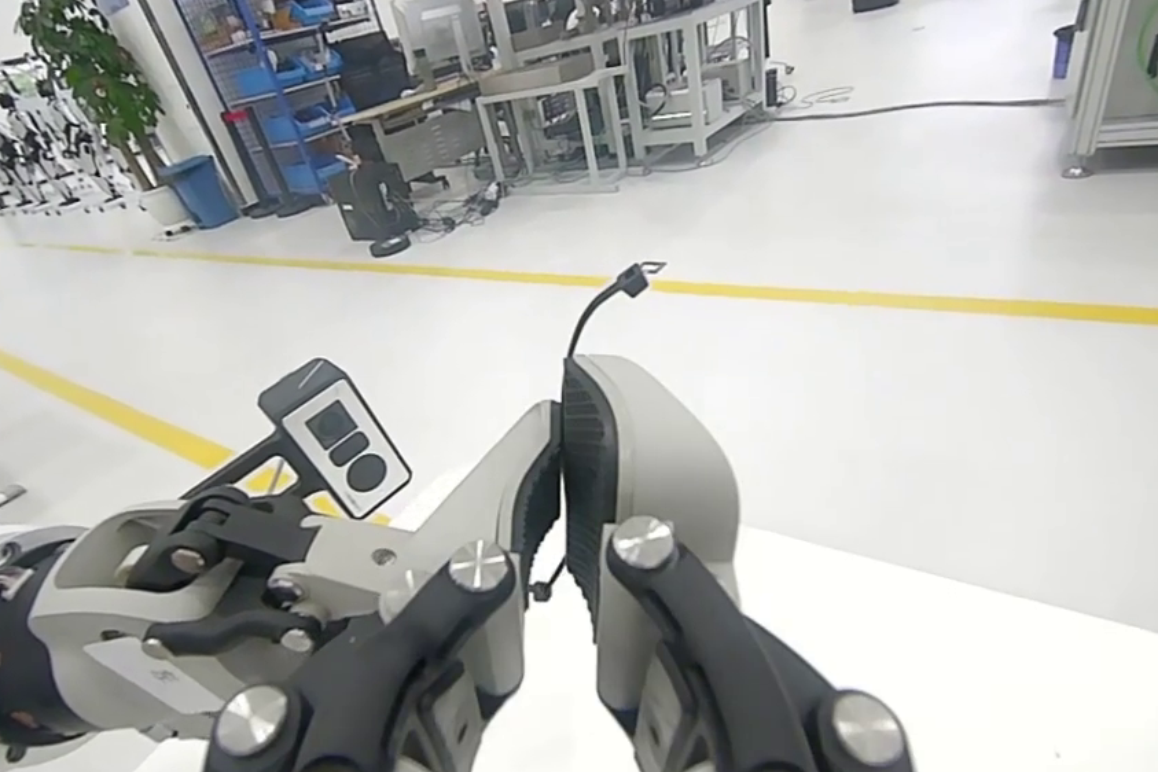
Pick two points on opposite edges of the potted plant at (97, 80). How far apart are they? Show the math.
Actual span ≈ 50.7 cm
Endpoints: (74, 97), (133, 56)
Span in the image = √((133 − 74)² + (97 − 56)²) = 72 px
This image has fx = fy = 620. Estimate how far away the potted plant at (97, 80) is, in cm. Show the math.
Depth = focal length × actual span ÷ span in the image = 620 × 50.7 ÷ 72 = 436.6 cm
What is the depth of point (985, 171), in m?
2.659
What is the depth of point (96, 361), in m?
3.006
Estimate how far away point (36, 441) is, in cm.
243.0
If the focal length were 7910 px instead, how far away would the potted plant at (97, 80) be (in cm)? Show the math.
Depth = focal length × actual span ÷ span in the image = 7910 × 50.7 ÷ 72 = 5570.0 cm
